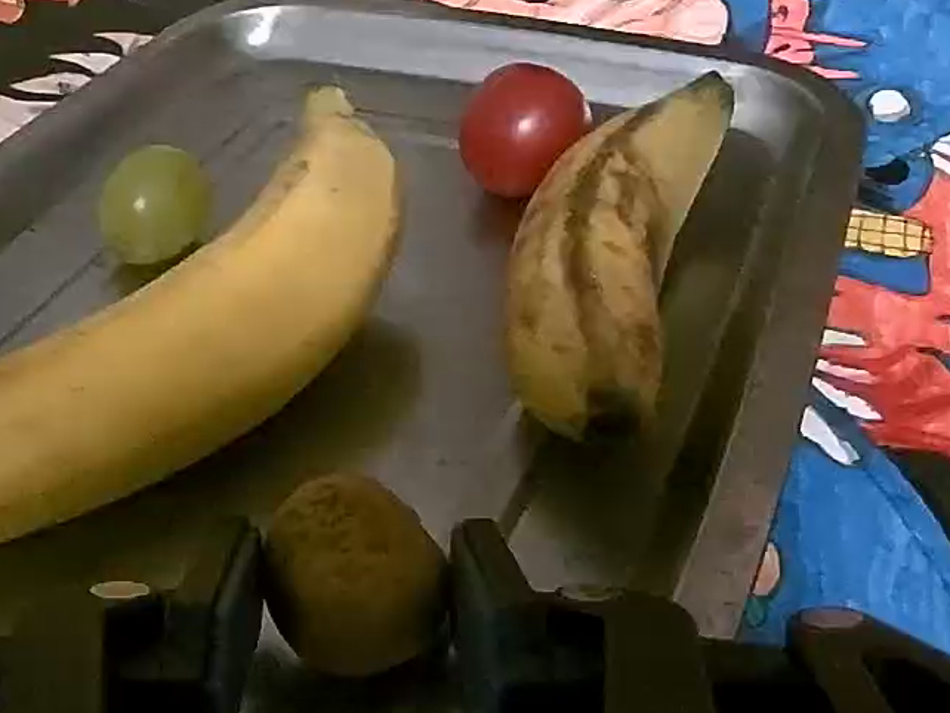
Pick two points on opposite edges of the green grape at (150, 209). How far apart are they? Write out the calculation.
Real size ≈ 2.7 cm
Edges: (101, 234), (209, 180)
Apparent size = √((209 - 101)² + (234 - 180)²) = 121 px
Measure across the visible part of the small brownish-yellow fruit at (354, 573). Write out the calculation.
Real size ≈ 2.6 cm
Edges: (330, 476), (380, 675)
Apparent size = √((380 - 330)² + (675 - 476)²) = 205 px
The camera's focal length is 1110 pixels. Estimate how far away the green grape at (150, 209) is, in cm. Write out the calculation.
Distance = focal length · real size / apparent size = 1110 · 2.7 / 121 = 24.8 cm
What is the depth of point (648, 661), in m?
0.081
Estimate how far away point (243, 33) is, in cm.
33.6
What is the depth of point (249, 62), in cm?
33.0
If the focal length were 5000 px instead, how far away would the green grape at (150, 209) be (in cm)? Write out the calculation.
Distance = focal length · real size / apparent size = 5000 · 2.7 / 121 = 111.6 cm
